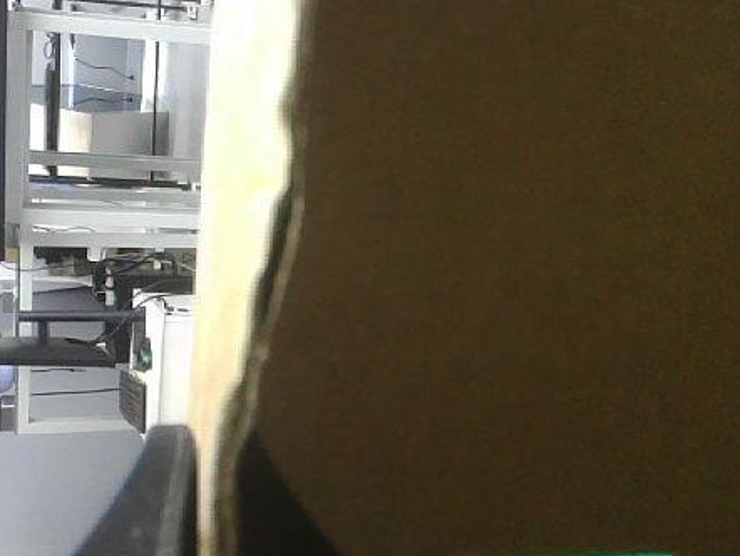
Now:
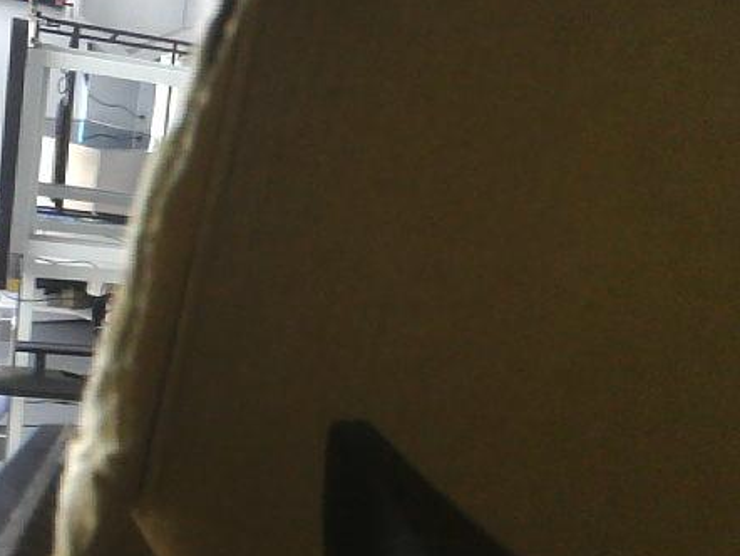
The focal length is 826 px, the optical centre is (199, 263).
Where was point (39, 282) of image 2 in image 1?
[38, 251]
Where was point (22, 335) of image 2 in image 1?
[24, 305]
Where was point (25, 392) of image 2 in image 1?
[31, 361]
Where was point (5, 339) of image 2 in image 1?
[8, 310]
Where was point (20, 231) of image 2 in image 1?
[15, 201]
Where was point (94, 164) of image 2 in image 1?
[86, 129]
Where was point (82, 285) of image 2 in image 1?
[83, 251]
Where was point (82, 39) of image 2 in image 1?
[65, 0]
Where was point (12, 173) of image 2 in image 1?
[2, 143]
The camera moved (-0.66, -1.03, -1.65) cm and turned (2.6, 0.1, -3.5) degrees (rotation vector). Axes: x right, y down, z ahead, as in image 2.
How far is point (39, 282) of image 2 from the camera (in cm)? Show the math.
Same point in image 1: (38, 251)
Lens distortion: small
Corrected for the turn = (38, 251) rotated by (-2.6, -0.1, 3.5) degrees = (36, 279)
Disparity in x = 36 - 39 = -3 px, too small to triangulate
Estimated depth ≈ 295.9 cm
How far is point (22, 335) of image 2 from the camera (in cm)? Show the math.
Same point in image 1: (24, 305)
Lens distortion: small
Corrected for the turn = (24, 305) rotated by (-2.6, -0.1, 3.5) degrees = (19, 332)
Disparity in x = 19 - 22 = -3 px, too small to triangulate
Estimated depth ≈ 285.6 cm
